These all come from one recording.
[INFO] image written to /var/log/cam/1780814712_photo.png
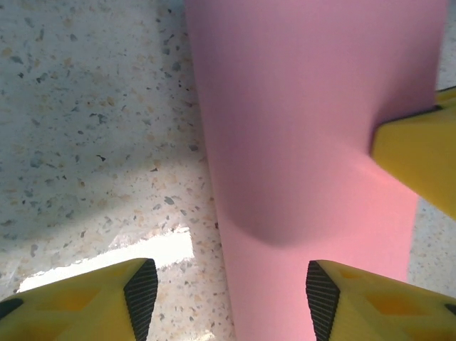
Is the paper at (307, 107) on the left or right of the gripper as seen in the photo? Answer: right
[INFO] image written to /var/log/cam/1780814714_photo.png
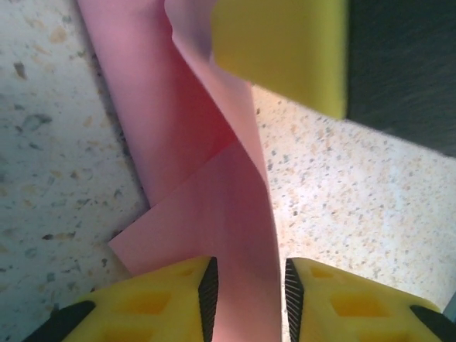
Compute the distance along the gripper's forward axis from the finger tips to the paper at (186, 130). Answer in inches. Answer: 0.9 inches
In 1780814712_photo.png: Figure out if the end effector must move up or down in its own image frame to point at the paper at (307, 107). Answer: up
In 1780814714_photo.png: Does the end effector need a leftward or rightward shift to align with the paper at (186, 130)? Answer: left
